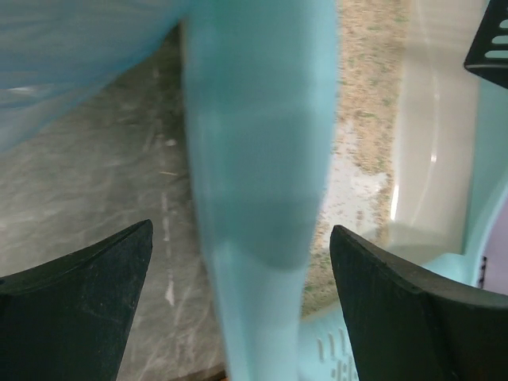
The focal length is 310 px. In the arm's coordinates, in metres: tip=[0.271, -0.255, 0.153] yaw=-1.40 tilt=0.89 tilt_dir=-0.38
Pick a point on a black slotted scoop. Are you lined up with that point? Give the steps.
Black slotted scoop: pixel (486, 61)
Where the gripper would land if lowered straight down: (198, 209)
Offset right in the picture: about 0.190 m
Offset up in the picture: about 0.100 m
Picture right, in the arm's axes = (cos(yaw), sin(yaw)) = (cos(-1.40), sin(-1.40)) = (0.170, -0.985)
Picture up, in the arm's axes = (-sin(yaw), cos(yaw)) = (0.985, 0.170)
Move = offset right * picture right + offset up * picture up = 0.190 * (0.170, -0.985) + 0.100 * (0.985, 0.170) = (0.131, -0.170) m
New position = tip + move = (0.271, -0.255) + (0.131, -0.170) = (0.402, -0.425) m
Distance to move = sqrt(0.131^2 + (-0.170)^2) = 0.215 m
Lined up (within 0.02 m)? 0.215 >= 0.02, so no
